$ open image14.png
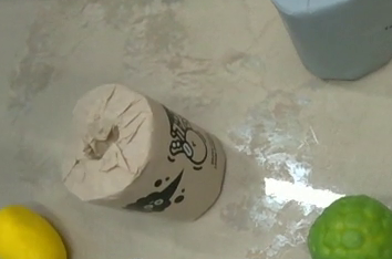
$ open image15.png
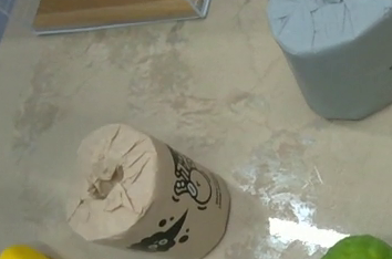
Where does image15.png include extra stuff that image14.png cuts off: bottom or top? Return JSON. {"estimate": "top"}
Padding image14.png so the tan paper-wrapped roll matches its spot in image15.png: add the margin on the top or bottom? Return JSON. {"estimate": "top"}
